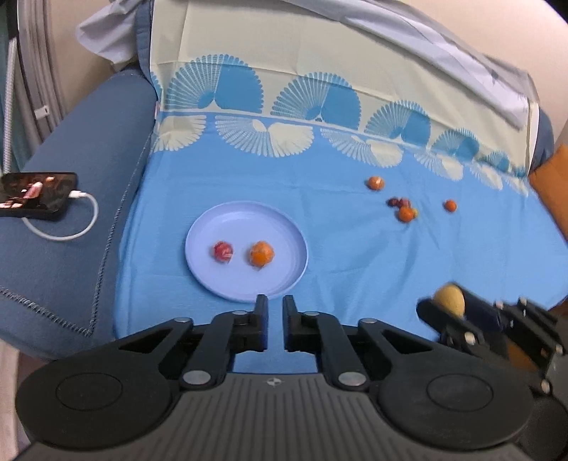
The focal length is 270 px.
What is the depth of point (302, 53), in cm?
58.4
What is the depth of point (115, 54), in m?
0.498
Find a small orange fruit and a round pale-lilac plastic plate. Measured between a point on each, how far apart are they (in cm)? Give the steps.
Small orange fruit: at (261, 255), depth: about 41.2 cm
Round pale-lilac plastic plate: at (235, 223), depth: about 47.2 cm
Difference in the image plane: about 7.3 cm
Depth difference = 47.2 - 41.2 = 6.0 cm
Total distance = sqrt(difference in the image plane^2 + depth difference^2) = sqrt(7.3^2 + 6.0^2) = 9.4 cm
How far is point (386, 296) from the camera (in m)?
0.429
